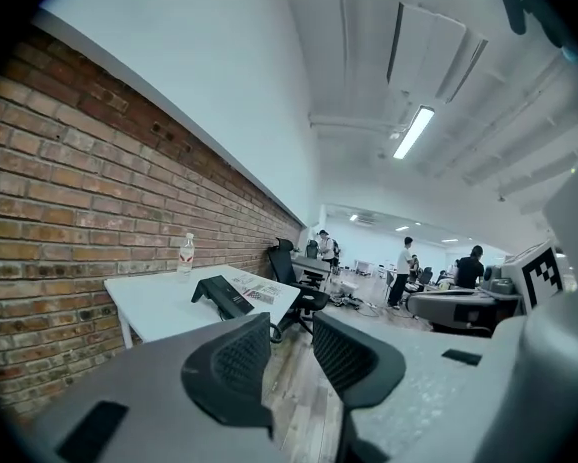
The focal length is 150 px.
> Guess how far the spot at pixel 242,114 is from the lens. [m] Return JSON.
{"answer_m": 0.749}
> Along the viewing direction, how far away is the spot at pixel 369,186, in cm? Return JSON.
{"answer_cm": 318.4}
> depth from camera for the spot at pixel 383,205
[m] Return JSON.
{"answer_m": 3.121}
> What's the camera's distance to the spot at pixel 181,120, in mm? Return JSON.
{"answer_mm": 487}
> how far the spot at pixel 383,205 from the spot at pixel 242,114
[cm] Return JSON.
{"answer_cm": 339.9}
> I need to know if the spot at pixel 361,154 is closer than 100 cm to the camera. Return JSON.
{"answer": false}
